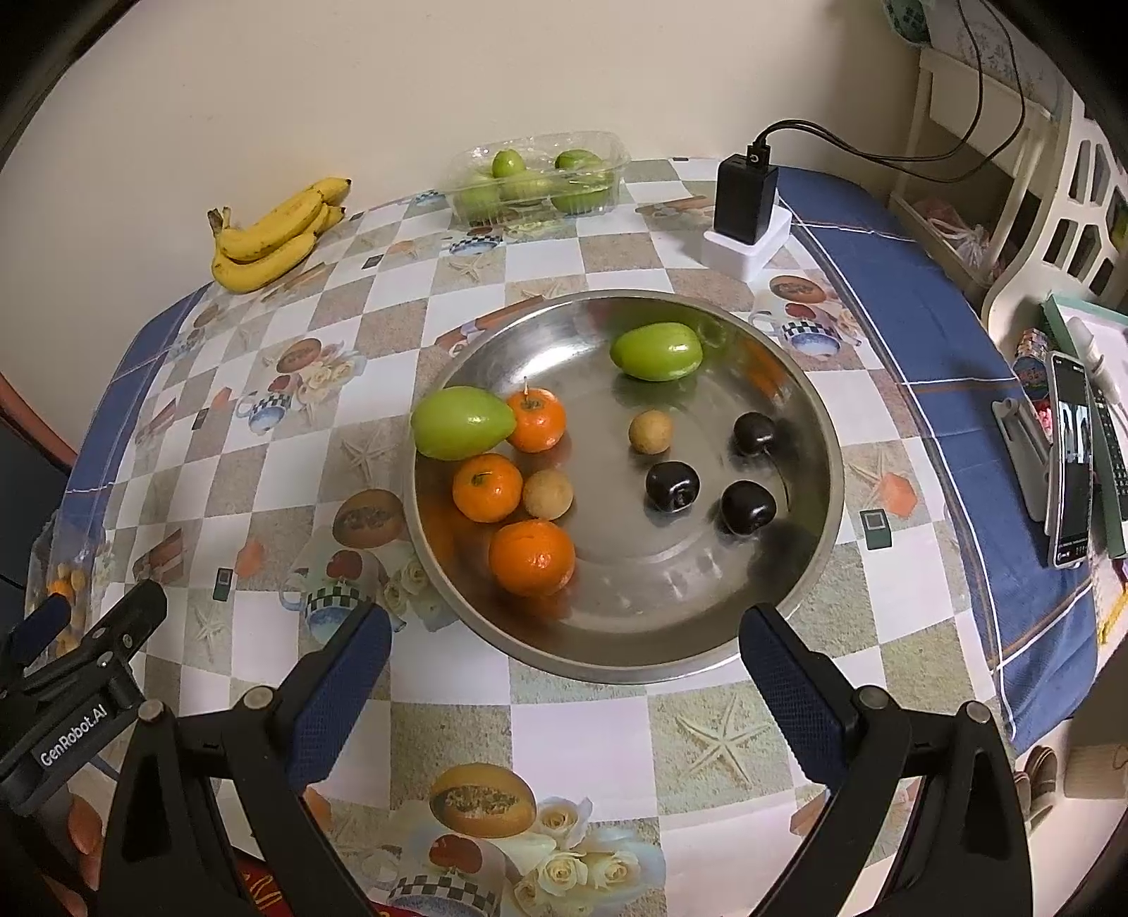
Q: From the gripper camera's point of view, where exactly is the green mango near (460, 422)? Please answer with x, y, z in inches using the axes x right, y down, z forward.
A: (-2.0, -1.2, 8.2)
